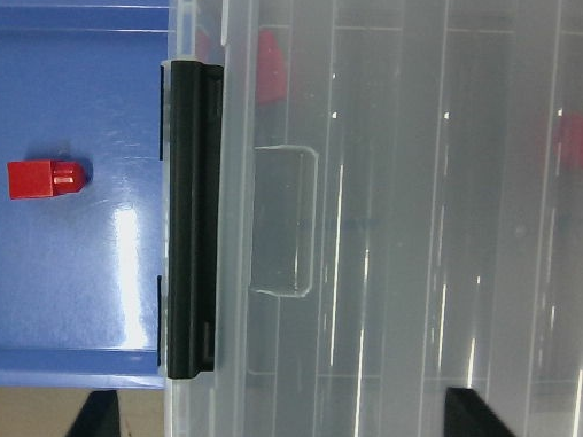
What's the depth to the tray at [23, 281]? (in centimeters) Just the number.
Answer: 47.8
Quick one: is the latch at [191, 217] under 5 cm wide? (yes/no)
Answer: Yes
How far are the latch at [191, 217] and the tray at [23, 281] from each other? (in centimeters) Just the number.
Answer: 25.5
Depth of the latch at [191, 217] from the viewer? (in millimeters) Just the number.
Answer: 298
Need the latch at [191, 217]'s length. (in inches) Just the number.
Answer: 7.0
